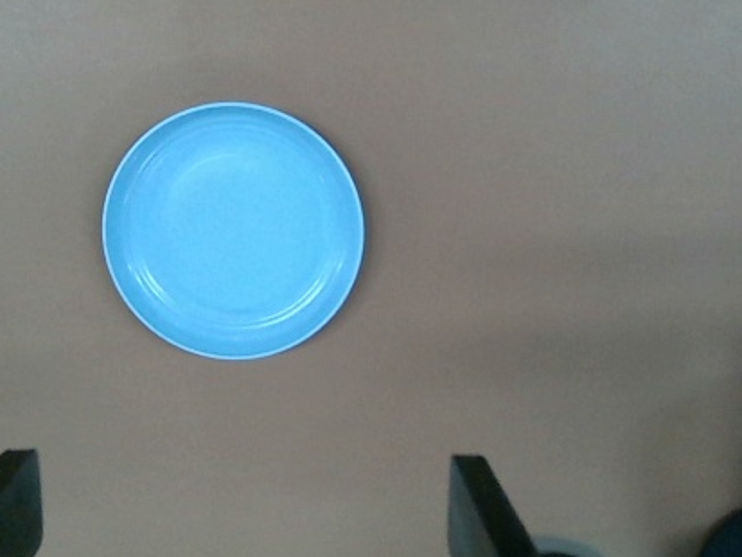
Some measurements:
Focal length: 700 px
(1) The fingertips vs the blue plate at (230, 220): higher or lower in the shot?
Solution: The fingertips are lower in the shot.
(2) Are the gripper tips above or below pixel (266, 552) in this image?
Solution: In the image, the gripper tips are above pixel (266, 552).
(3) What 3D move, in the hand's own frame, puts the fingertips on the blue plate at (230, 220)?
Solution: 3.8cm left, 1.4cm up and 38.8cm forward to reach the blue plate.
